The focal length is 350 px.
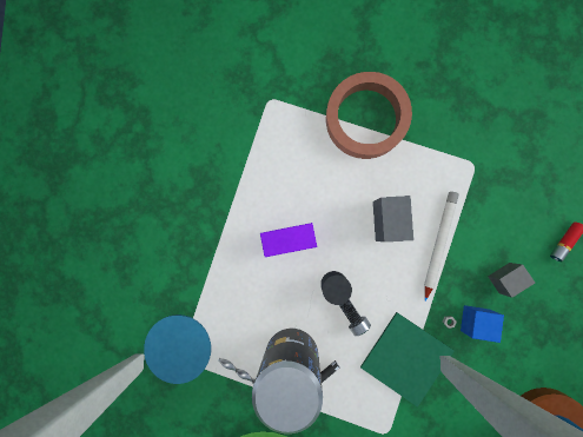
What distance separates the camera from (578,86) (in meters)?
0.442

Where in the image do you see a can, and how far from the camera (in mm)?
(289, 383), 322 mm

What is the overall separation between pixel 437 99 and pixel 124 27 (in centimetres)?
42.4

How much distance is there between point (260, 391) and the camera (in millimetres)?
323

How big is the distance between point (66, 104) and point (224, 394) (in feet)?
1.421

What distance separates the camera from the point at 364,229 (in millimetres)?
446

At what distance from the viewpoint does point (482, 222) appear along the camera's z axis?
0.441 m

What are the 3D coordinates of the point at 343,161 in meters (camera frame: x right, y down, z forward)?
(0.067, -0.072, 0.451)

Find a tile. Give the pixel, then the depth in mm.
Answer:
[406, 359], 432 mm

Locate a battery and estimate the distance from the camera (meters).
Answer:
(330, 370), 0.431 meters

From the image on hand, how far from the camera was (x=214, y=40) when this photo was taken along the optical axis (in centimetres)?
46.4

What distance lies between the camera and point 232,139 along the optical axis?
0.458 meters

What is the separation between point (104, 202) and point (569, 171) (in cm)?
59.3

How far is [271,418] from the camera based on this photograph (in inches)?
12.67

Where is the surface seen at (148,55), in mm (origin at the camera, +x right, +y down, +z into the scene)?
(-189, -216, 467)

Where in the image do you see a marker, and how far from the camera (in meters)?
(441, 243), 0.430 meters

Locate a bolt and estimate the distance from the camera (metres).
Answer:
(355, 319), 0.424 metres

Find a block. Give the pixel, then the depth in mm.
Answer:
[287, 239], 413 mm

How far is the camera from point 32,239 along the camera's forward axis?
464mm

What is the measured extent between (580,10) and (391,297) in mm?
434
